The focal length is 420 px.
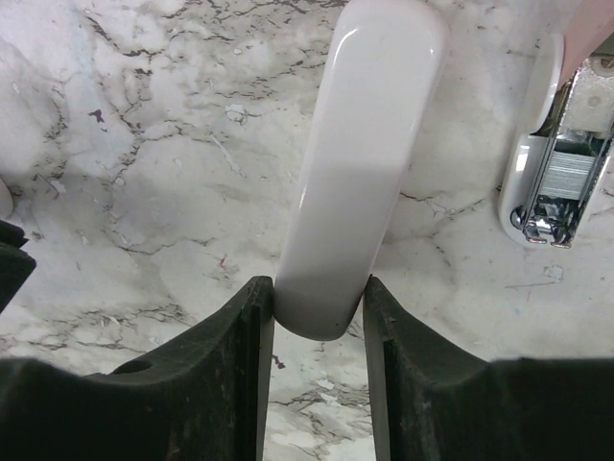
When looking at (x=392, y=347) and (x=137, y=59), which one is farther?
(x=137, y=59)

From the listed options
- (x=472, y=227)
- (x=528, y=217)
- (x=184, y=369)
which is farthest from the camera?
(x=472, y=227)

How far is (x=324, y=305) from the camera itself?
131 mm

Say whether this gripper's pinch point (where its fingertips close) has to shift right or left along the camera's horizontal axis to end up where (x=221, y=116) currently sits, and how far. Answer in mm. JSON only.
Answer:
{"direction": "left", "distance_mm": 36}

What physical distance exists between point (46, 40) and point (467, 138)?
162 millimetres

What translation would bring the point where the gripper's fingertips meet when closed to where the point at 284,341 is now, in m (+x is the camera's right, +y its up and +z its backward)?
(-0.015, -0.034, -0.052)

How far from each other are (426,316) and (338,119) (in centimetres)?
10.1

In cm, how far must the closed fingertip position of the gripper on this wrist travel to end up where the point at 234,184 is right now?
5.4

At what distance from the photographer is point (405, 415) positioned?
6.1cm

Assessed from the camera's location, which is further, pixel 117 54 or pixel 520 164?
pixel 117 54

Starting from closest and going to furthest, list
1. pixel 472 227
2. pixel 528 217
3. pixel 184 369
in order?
pixel 184 369 → pixel 528 217 → pixel 472 227

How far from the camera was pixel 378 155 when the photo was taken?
0.345ft

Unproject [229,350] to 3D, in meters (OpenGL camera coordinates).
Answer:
(-0.016, -0.024, -0.086)

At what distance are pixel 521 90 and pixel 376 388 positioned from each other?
9.8 cm

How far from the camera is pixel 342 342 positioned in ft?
0.62

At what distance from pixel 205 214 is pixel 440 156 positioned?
0.326 ft

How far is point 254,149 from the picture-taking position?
160 mm

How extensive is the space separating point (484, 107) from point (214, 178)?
104mm

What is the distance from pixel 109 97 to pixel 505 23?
0.474ft

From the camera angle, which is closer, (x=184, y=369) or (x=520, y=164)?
(x=184, y=369)

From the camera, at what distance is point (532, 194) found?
119mm

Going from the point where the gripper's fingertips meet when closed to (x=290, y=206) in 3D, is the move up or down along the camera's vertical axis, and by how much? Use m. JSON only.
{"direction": "up", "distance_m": 0.029}

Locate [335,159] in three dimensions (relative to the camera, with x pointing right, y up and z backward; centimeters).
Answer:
(0.8, 1.8, -10.8)

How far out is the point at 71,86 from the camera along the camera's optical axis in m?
0.17

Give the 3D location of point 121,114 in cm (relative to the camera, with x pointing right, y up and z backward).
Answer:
(-7.4, 4.6, -17.0)

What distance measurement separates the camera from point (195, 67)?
152 millimetres

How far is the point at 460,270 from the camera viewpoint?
0.16 metres
